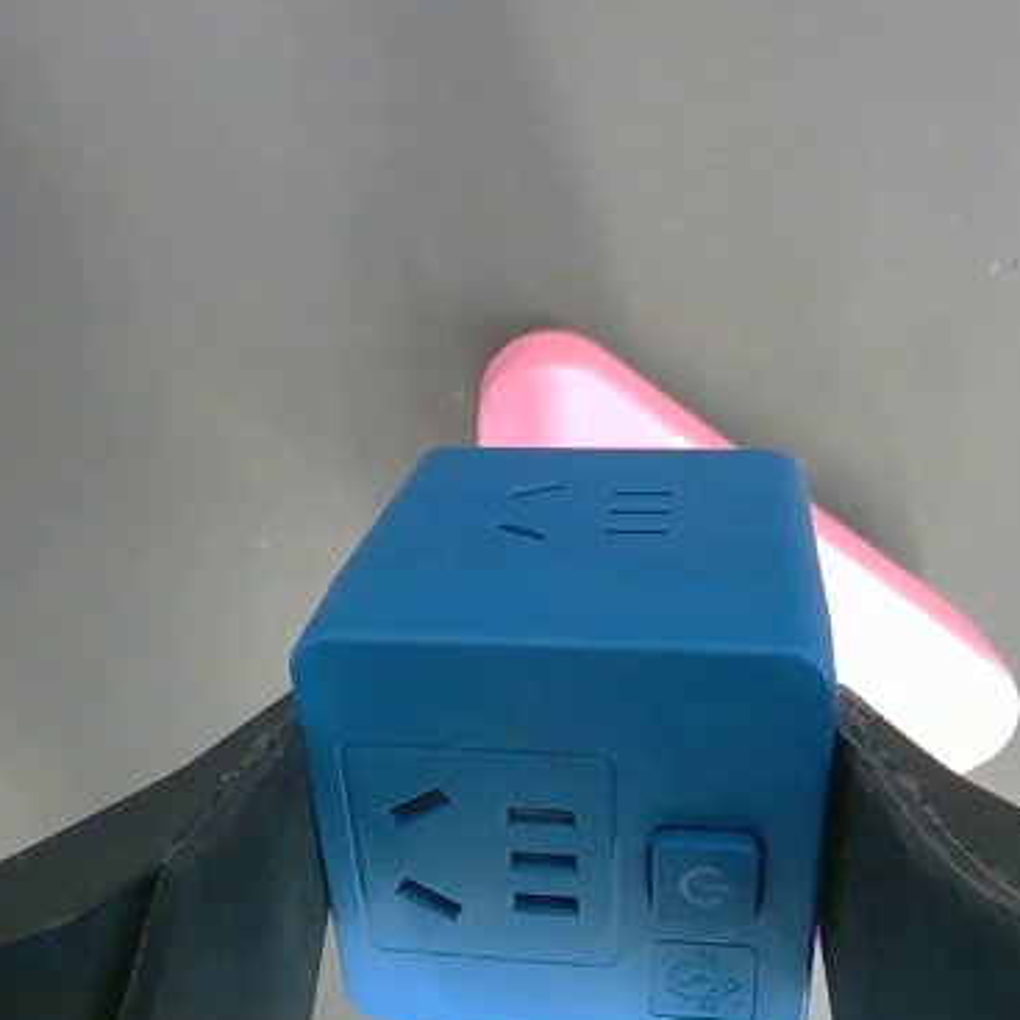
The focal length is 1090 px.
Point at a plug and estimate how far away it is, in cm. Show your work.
Location: (565, 660)
Endpoints: (306, 746), (828, 751)
Size in pixels = √((828 - 306)² + (751 - 746)²) = 522 px
Actual size ≈ 5.6 cm
Distance = focal length × actual size / size in pixels = 1090 × 5.6 / 522 = 11.7 cm
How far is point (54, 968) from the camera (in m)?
0.066
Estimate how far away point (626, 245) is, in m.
0.226
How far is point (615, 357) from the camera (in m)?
0.233
